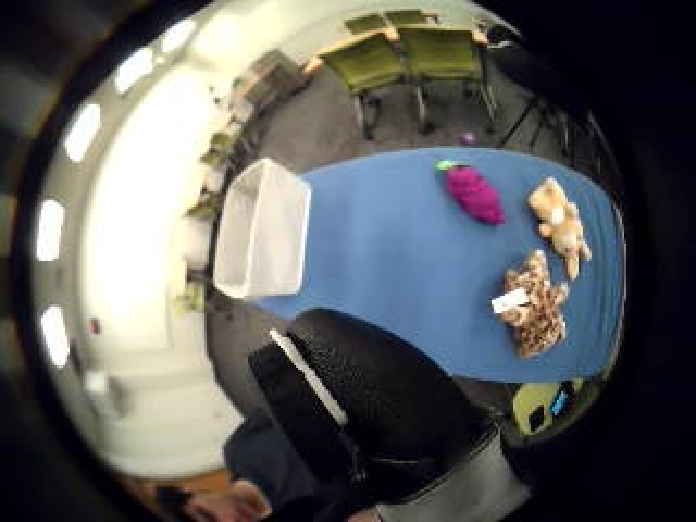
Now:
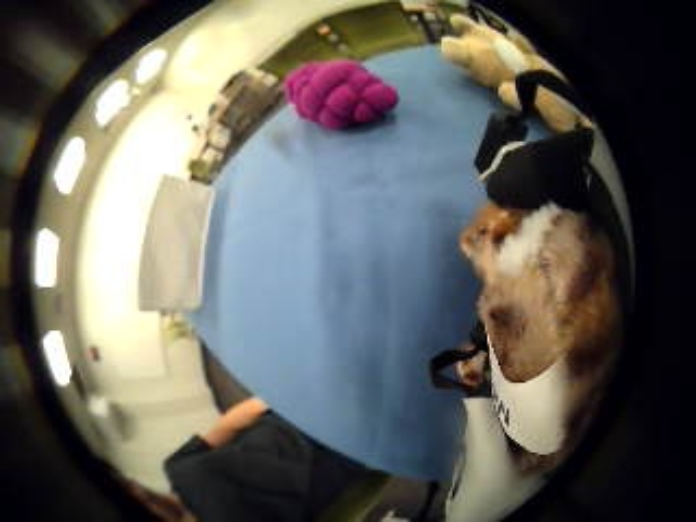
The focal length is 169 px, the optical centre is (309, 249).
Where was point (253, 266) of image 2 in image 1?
[396, 267]
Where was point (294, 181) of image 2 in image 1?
[433, 224]
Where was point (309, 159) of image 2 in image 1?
[444, 215]
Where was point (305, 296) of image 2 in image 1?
[439, 287]
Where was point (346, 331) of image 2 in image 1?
[457, 302]
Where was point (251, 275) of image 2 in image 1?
[394, 273]
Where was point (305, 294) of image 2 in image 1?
[439, 286]
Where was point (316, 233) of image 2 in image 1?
[448, 258]
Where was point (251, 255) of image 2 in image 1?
[394, 260]
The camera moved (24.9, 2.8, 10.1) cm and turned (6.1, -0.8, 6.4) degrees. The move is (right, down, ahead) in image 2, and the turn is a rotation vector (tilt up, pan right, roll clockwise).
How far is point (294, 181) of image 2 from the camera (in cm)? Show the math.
In image 1: (433, 224)
Lens distortion: too large to triangulate
Estimated depth ≈ 17.1 cm
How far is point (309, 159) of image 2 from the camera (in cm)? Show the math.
In image 1: (444, 215)
Lens distortion: too large to triangulate
Estimated depth ≈ 16.0 cm
